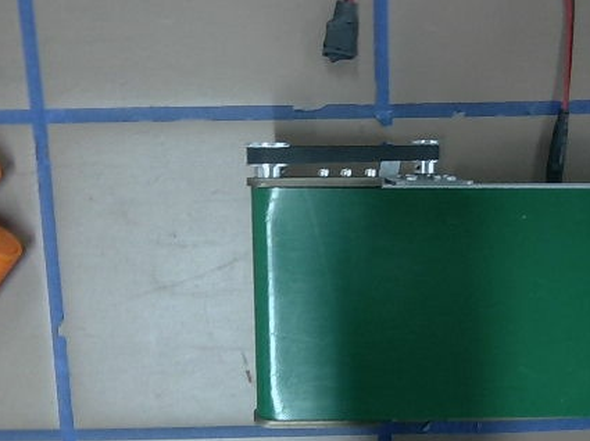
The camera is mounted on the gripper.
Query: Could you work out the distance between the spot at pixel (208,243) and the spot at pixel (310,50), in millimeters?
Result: 153 mm.
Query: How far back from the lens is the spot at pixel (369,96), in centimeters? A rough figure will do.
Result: 45 cm.
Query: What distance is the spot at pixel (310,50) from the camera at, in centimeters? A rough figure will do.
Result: 45 cm.
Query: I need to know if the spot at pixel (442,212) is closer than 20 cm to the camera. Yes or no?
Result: No.
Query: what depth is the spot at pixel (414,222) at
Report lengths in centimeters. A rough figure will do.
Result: 39 cm.
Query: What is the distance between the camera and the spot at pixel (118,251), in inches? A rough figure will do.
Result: 19 in.
